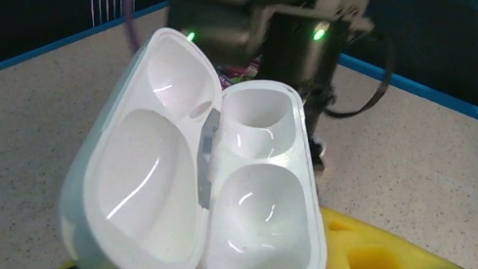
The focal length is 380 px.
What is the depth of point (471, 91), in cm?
74.1
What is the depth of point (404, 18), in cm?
74.6
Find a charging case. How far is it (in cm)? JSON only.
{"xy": [238, 227], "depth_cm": 6.6}
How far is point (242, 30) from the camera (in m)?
0.239
